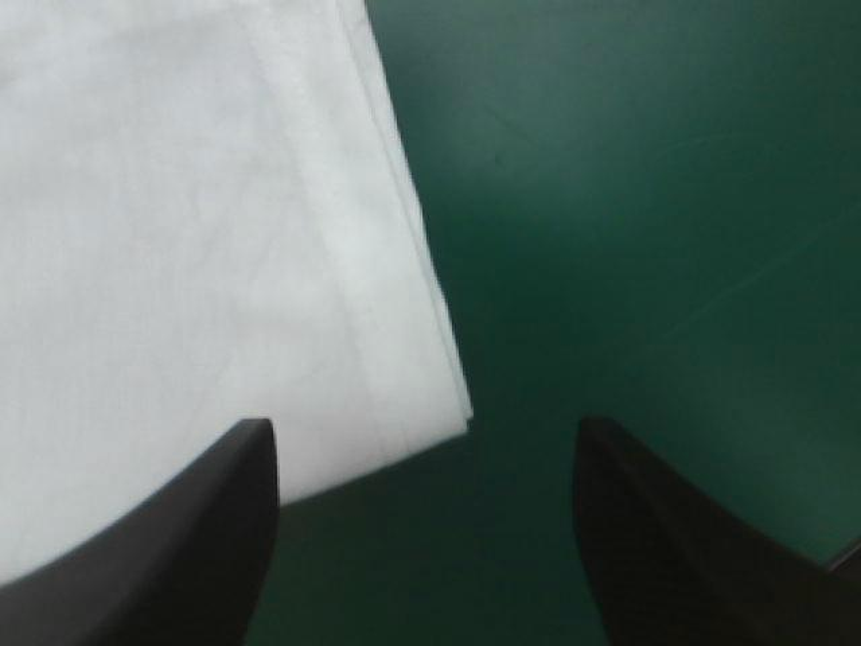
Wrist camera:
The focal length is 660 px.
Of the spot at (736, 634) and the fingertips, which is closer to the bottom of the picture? the spot at (736, 634)
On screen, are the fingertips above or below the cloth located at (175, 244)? below
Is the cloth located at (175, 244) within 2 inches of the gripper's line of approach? no
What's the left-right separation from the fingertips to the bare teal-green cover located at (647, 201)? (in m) right: 0.055
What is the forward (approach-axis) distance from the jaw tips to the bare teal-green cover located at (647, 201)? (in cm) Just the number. 6.4
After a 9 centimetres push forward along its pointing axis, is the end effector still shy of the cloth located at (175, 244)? no
